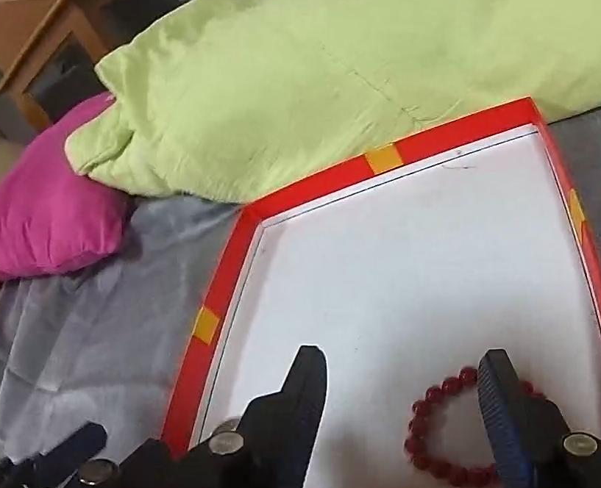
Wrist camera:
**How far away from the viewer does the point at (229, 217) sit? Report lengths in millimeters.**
520 millimeters.

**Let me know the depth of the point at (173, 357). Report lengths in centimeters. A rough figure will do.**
38 centimeters.

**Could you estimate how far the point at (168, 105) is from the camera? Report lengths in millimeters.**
458 millimeters.

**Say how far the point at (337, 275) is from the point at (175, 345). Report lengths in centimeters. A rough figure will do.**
18 centimeters.

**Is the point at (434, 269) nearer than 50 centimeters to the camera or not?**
Yes.

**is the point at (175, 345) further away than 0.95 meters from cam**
No.

